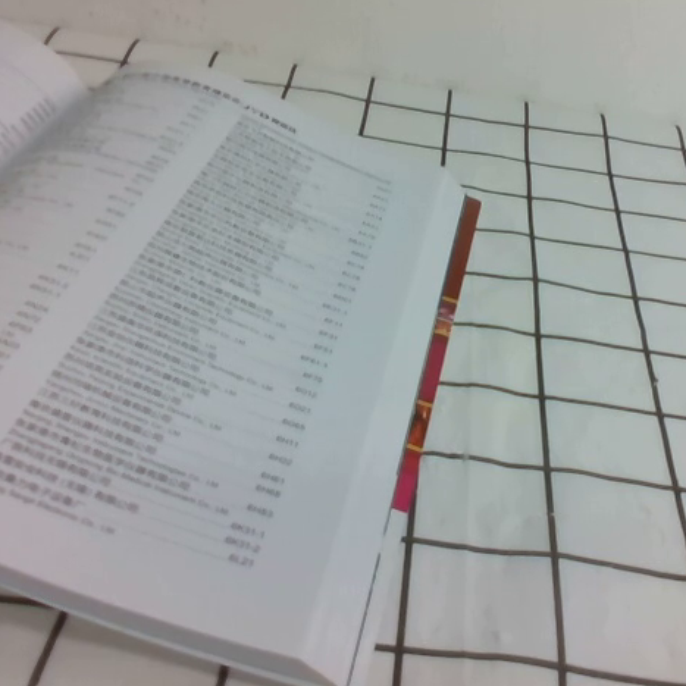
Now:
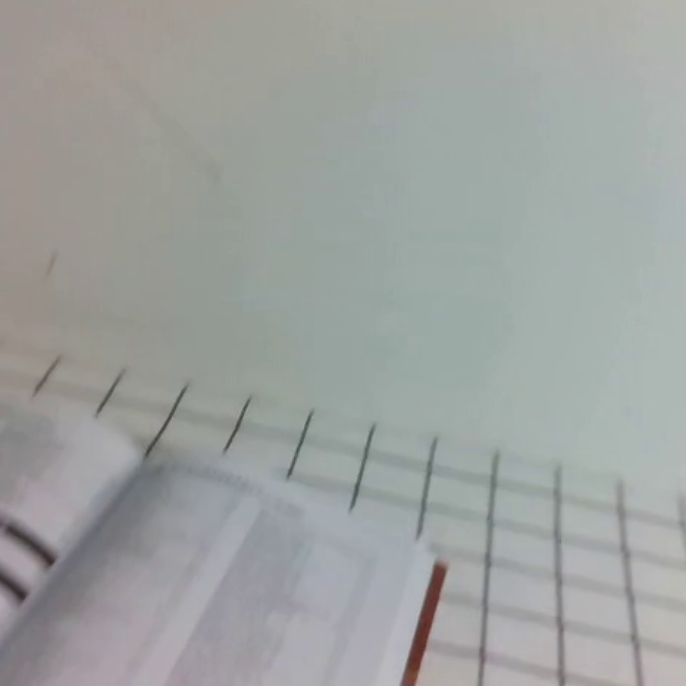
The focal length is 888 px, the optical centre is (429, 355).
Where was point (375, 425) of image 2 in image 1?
[375, 78]
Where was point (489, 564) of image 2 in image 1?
[533, 197]
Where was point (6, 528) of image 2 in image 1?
out of view
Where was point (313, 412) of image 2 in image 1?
[298, 63]
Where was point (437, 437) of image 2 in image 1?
[452, 88]
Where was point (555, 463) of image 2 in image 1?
[601, 109]
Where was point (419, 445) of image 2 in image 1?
[432, 95]
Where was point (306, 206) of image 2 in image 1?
out of view
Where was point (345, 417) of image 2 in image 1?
[340, 64]
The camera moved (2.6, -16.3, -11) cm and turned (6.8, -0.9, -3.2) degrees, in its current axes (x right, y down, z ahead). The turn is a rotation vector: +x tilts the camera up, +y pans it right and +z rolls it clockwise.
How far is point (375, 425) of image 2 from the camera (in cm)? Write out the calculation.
Same point in image 1: (375, 78)
Lens distortion: small
Without the rotation = (375, 78) rotated by (-6.8, 0.9, 3.2) degrees = (403, 188)
Disparity in y = 188 - 425 = -237 px
Pixels from centre = 188 - 355 = -167 px
Depth = (focal length * move down - pixels from centre * move ahead) / disparity = (888 * (-16.3) - (-167) * (-11)) / (-237) = (-14474.4 - 1837) / (-237) = -16311.4 / (-237) = 68.8 cm
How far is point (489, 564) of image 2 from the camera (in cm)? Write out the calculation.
Same point in image 1: (533, 197)
Lens distortion: small
Without the rotation = (533, 197) rotated by (-6.8, 0.9, 3.2) degrees = (551, 310)
Disparity in y = 310 - 564 = -254 px
Pixels from centre = 310 - 355 = -45 px
Depth = (focal length * move down - pixels from centre * move ahead) / disparity = (888 * (-16.3) - (-45) * (-11)) / (-254) = (-14474.4 - 495) / (-254) = -14969.4 / (-254) = 58.9 cm
